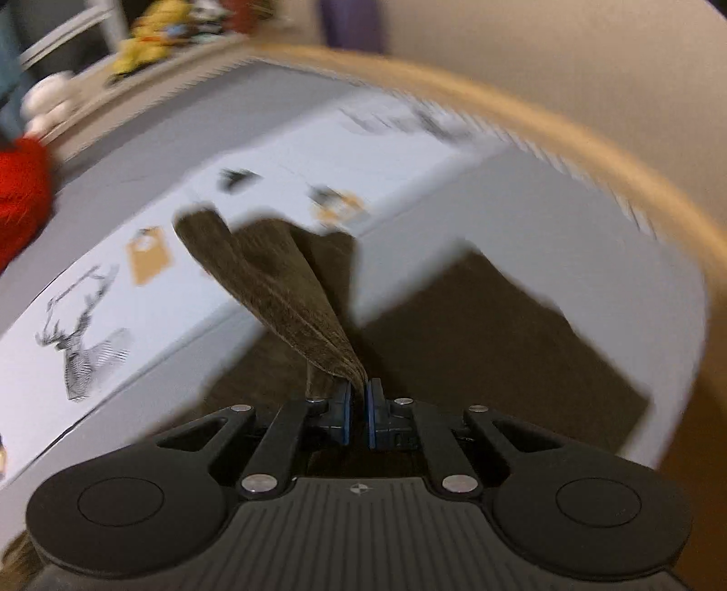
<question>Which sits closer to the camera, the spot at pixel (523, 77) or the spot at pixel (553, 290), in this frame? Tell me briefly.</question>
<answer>It looks like the spot at pixel (553, 290) is nearer.</answer>
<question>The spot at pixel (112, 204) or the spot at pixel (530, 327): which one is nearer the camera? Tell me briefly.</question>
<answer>The spot at pixel (530, 327) is the nearer one.</answer>
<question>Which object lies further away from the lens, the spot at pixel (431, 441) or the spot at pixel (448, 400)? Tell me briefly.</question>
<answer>The spot at pixel (448, 400) lies farther out.</answer>
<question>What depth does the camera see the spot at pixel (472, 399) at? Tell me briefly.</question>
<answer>23.6 centimeters.</answer>
